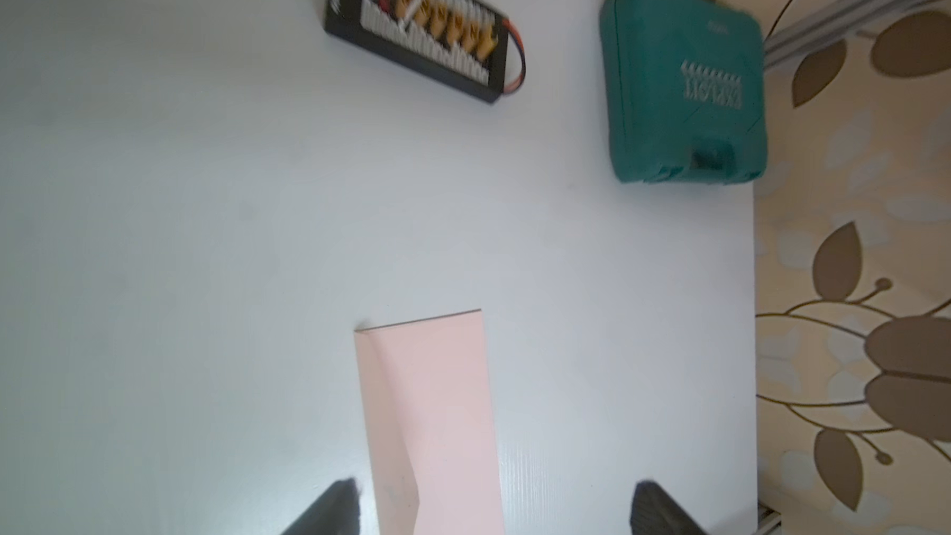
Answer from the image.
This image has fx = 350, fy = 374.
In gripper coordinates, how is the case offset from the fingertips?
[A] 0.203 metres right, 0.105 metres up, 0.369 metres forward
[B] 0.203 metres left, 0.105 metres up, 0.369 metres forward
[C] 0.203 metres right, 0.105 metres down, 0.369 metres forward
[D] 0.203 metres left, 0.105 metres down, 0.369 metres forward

[A]

